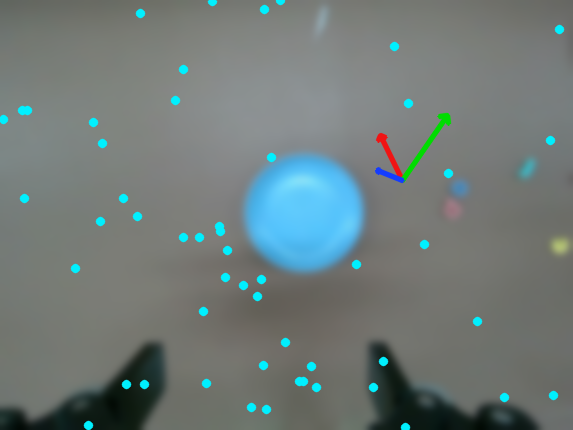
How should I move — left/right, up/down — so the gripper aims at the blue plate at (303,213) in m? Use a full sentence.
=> To aim the arm at the blue plate at (303,213), jog it 0.035 metres right and 0.033 metres up.
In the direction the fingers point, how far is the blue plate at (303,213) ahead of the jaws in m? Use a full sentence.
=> The fingertips would draw level with the blue plate at (303,213) after a forward move of 0.439 metres.
